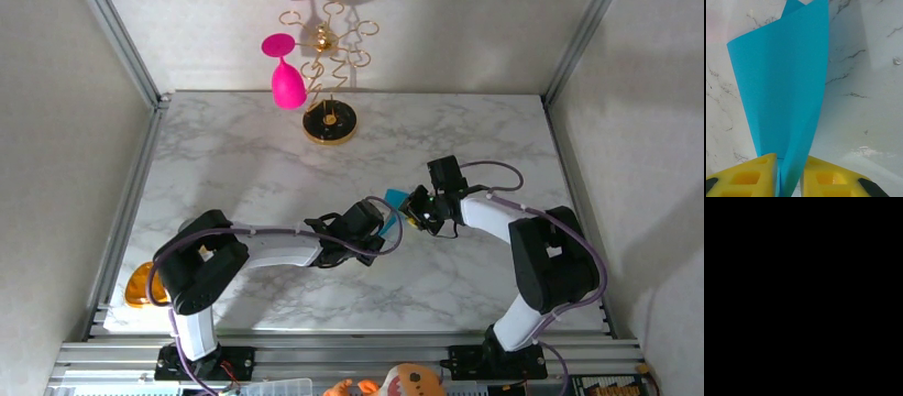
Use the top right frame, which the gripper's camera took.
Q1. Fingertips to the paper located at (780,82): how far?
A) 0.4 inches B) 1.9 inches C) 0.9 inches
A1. B) 1.9 inches

